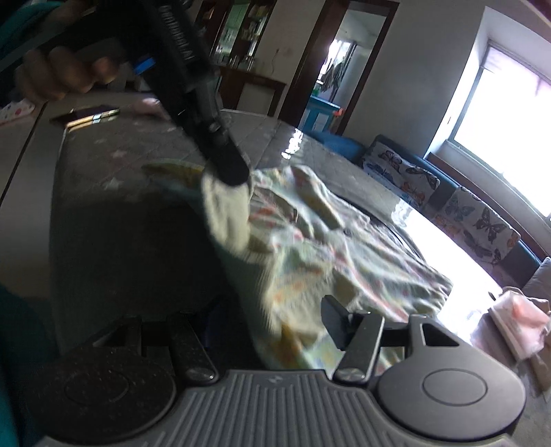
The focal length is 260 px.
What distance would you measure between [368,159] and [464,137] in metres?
1.38

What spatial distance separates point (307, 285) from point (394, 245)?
8.98 inches

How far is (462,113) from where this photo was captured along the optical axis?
1.92m

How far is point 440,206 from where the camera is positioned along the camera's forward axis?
1.60 m

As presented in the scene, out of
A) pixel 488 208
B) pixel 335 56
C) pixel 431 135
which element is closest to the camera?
pixel 488 208

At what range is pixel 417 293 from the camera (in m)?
0.28

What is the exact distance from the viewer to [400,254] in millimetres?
356

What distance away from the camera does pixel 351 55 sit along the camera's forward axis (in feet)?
11.46

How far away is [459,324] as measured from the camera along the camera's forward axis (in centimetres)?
26.6

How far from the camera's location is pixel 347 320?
0.10m

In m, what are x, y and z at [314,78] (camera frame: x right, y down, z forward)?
(0.465, -1.875, 2.570)

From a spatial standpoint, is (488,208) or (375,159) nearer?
(488,208)

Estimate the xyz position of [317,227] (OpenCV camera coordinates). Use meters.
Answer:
(0.054, -0.014, 0.325)

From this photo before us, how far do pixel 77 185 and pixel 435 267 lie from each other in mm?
536

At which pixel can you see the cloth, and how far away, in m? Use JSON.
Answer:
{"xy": [310, 248], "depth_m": 0.247}

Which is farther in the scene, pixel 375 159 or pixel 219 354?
pixel 375 159

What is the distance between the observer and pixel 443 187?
1.58 m

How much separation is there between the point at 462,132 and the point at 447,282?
2693 millimetres
